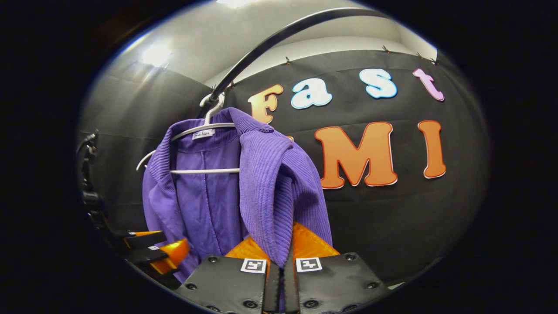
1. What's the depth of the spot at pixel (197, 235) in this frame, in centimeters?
22.2 centimeters.
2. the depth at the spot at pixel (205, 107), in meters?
0.269 meters.
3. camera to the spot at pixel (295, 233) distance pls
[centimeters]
10.3 centimeters.
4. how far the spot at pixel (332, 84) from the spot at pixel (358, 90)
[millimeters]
150 millimeters.
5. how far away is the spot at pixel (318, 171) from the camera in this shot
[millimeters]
613 millimeters.
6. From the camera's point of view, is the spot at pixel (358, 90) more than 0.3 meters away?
Yep.
